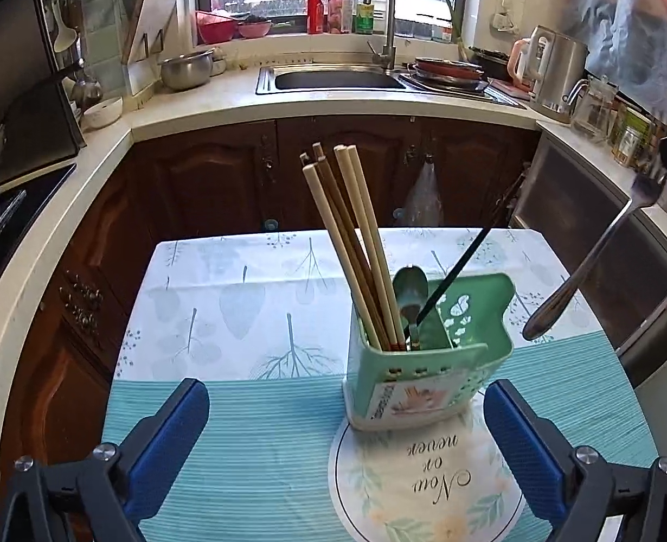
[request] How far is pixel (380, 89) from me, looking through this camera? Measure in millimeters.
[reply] 803 millimeters
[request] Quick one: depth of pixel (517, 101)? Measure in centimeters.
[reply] 89.5 centimeters
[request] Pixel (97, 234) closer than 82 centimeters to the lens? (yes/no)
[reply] Yes
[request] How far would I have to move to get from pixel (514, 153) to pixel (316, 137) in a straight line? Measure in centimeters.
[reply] 60.3 centimeters
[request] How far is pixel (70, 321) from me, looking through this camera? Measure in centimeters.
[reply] 40.0 centimeters
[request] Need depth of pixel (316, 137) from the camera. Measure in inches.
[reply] 30.2 inches
